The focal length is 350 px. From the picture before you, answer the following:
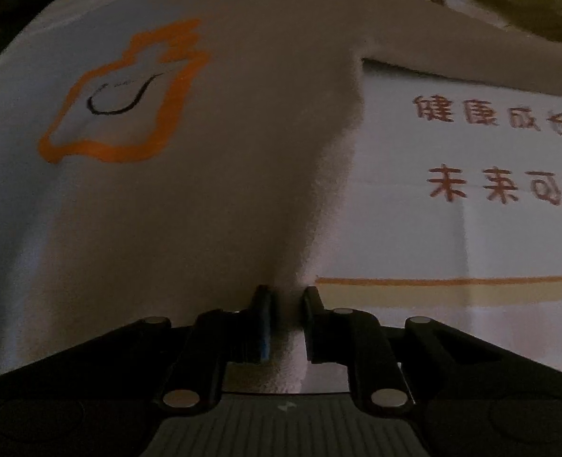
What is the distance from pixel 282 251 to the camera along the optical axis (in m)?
0.16

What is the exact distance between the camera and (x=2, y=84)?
34.0 centimetres

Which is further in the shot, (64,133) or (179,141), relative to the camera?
(64,133)

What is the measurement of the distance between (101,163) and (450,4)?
1.181 ft

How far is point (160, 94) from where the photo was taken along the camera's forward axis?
0.818 ft

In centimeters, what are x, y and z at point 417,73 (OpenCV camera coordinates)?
(10.4, -11.7, 23.5)

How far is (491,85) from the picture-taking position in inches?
8.75

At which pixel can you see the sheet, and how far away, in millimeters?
[508, 237], 168 millimeters

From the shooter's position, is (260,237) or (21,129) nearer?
(260,237)

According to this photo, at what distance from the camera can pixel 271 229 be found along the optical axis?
0.570 feet

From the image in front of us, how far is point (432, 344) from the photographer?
0.07 meters

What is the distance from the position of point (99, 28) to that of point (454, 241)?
44.1 cm

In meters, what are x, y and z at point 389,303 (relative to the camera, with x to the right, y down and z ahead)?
(0.052, 0.037, 0.163)

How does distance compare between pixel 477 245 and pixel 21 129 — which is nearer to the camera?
pixel 477 245

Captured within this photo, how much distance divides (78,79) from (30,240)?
186 mm

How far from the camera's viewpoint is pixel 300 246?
16.3cm

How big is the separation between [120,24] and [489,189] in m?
0.41

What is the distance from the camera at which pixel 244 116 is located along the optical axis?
0.732 feet
